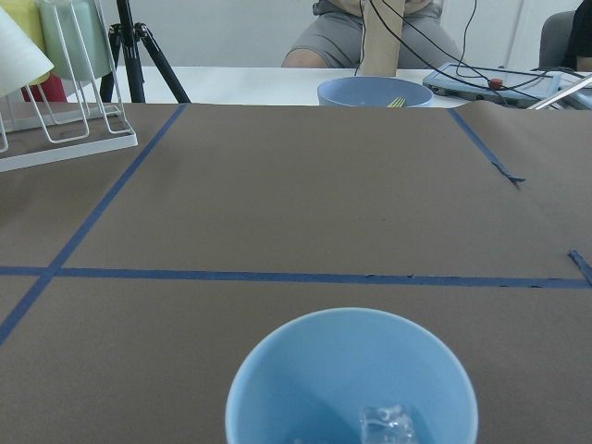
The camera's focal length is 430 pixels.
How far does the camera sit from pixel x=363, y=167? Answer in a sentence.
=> It's about 474 mm away.
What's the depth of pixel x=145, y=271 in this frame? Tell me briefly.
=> Looks like 323 mm.
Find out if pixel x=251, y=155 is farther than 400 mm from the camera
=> Yes
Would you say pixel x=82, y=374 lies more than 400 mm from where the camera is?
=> No
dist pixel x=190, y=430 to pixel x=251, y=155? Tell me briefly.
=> Looks like 335 mm.
